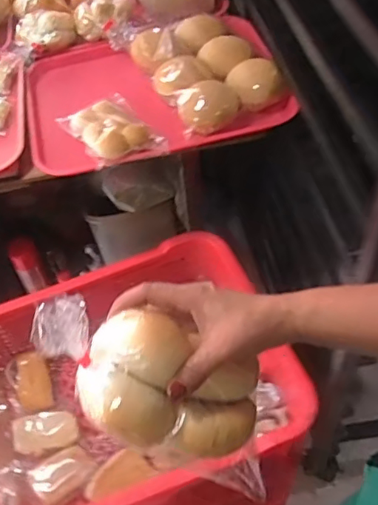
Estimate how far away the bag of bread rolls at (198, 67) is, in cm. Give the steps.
Edges: (147, 26), (225, 129)
Real span ≈ 21.5 cm
Span in the image = sqrt((225 - 147)^2 + (129 - 26)^2) = 129 px
Focal length ≈ 540 px
Distance from the camera = focal length * real span / span in the image = 540 * 21.5 / 129 = 90.0 cm
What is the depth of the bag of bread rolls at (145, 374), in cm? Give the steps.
Edges: (32, 323), (254, 433)
Real span ≈ 19.8 cm
Span in the image = sqrt((254 - 32)^2 + (433 - 323)^2) = 248 px
Distance from the camera = focal length * real span / span in the image = 540 * 19.8 / 248 = 43.1 cm
